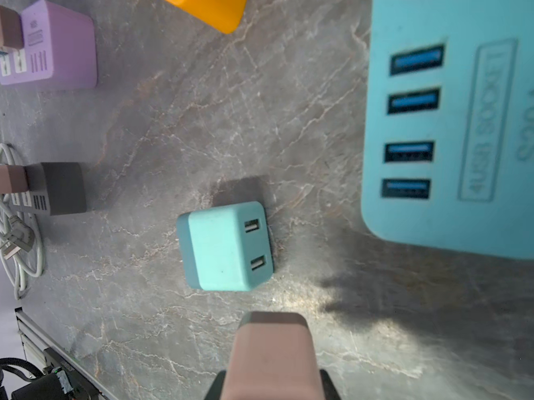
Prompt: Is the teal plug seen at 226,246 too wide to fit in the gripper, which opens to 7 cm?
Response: no

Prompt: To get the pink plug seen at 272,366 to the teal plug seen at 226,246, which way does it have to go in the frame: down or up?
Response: up

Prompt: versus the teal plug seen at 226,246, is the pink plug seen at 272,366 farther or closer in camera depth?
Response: closer

